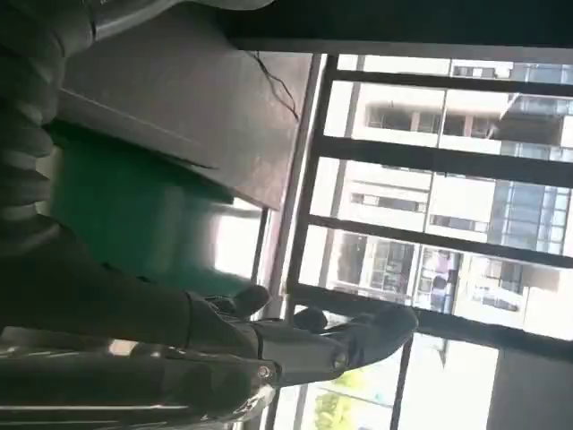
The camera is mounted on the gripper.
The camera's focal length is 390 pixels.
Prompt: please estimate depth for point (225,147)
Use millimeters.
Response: Estimated at 498 millimetres.

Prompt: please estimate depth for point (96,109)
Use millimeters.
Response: Estimated at 288 millimetres.

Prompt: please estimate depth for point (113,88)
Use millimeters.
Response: Estimated at 299 millimetres.

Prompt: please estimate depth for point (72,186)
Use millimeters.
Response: Estimated at 332 millimetres.

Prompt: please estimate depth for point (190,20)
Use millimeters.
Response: Estimated at 369 millimetres.

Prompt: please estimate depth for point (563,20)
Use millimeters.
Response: Estimated at 311 millimetres.

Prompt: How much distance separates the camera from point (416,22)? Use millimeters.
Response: The depth is 354 millimetres.

